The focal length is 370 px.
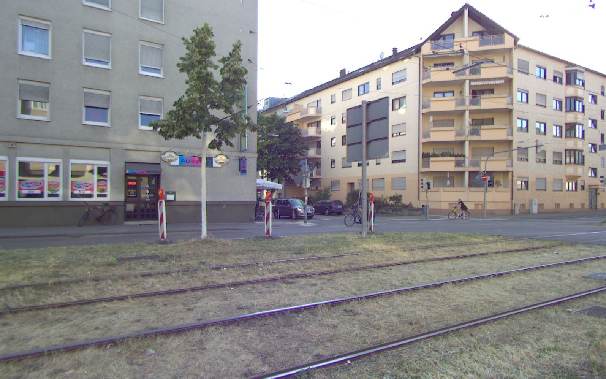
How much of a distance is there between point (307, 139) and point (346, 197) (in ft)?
49.9

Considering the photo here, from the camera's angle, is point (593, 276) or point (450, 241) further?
point (450, 241)

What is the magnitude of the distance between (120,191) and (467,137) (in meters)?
31.0

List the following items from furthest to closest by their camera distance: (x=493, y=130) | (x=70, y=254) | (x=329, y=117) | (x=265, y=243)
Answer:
(x=329, y=117) → (x=493, y=130) → (x=265, y=243) → (x=70, y=254)

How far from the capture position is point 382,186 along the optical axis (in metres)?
42.3

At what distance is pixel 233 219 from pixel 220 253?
13.2m

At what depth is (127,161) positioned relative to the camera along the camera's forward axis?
1838 centimetres

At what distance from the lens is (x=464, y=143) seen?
118ft

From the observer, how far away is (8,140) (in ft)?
51.6

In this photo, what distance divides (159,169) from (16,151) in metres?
5.97

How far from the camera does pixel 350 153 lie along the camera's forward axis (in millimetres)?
12954

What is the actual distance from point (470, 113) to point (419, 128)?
5.40 m

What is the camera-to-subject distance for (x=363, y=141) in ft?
40.3

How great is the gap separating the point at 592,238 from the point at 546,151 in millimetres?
32645

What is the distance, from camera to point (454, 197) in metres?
35.9

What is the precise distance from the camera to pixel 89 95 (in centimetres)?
1745

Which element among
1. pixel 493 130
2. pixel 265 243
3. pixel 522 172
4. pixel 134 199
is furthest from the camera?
pixel 522 172

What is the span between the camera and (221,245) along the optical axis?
950 cm

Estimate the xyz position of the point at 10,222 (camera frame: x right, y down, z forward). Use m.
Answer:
(-12.70, 1.37, 15.76)

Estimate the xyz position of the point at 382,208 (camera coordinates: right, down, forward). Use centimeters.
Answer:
(780, 178, 3738)

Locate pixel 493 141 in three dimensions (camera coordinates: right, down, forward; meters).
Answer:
(18.51, -4.51, 37.29)

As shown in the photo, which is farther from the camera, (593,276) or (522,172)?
(522,172)

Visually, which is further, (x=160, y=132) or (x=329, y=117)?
(x=329, y=117)
